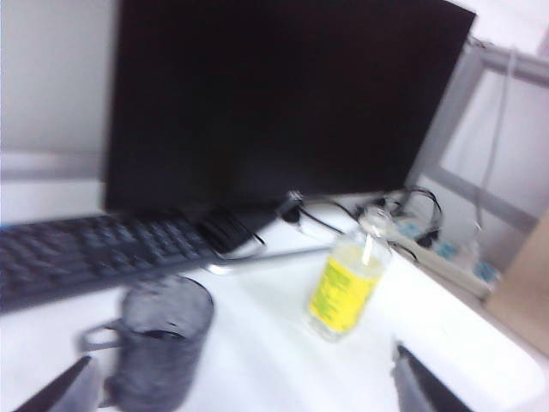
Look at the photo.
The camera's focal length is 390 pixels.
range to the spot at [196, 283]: 34 cm
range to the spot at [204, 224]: 55 cm
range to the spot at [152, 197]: 46 cm
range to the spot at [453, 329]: 55 cm
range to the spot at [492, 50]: 80 cm
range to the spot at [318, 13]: 45 cm
